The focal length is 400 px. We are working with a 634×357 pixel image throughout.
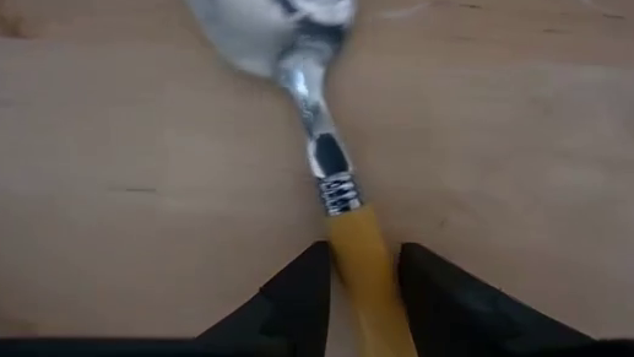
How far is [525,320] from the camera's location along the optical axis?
0.062m

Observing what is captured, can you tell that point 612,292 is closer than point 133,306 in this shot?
Yes

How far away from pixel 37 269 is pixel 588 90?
0.161 metres

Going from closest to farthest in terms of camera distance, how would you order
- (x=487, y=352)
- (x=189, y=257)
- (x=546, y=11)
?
(x=487, y=352) < (x=546, y=11) < (x=189, y=257)

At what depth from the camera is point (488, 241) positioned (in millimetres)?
102

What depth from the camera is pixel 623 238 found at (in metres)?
0.097

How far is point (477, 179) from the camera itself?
101 millimetres

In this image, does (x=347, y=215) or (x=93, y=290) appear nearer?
(x=347, y=215)

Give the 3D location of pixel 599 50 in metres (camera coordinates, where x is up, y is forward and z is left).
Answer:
(0.031, 0.093, -0.068)

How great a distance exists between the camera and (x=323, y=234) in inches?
4.25

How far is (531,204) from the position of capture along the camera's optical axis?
0.099 m

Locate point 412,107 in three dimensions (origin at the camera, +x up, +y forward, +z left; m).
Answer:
(0.018, 0.101, -0.024)

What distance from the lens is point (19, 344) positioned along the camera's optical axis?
0.115 feet

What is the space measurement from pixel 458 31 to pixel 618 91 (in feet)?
0.137

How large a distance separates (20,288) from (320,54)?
11.5 centimetres

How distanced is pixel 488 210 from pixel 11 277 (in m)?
0.142

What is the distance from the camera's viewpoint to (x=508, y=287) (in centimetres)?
10.2
